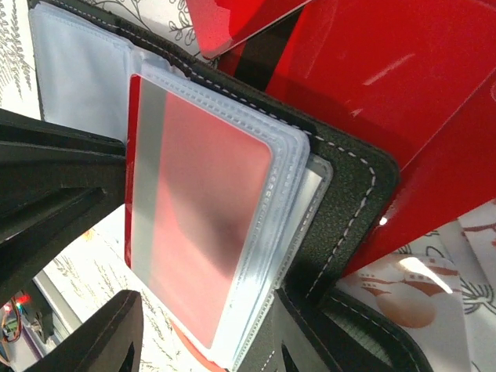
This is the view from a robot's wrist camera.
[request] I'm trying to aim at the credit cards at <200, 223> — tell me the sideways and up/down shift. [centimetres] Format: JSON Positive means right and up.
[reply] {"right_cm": -0.4, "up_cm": 1.8}
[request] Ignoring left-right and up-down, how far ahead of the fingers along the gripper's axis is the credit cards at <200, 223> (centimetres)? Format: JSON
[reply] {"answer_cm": 1.6}
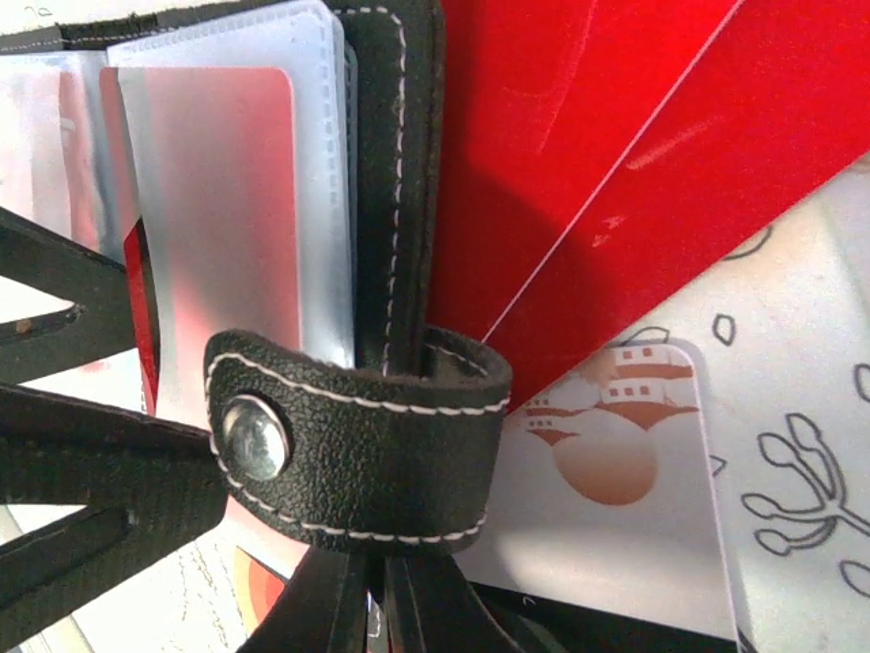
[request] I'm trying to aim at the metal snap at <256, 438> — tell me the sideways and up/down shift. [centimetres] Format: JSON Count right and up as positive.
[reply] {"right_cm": -1.4, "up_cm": 3.4}
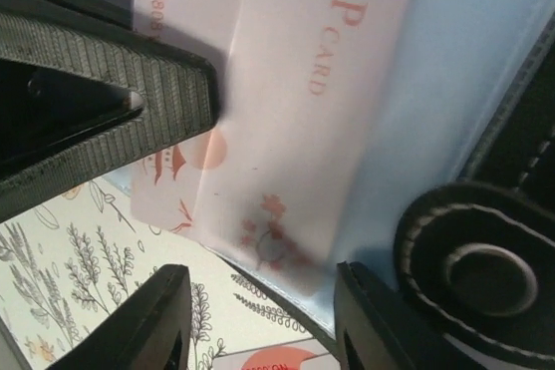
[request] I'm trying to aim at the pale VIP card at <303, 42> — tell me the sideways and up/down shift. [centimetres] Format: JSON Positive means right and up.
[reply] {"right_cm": 0.6, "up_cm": 5.1}
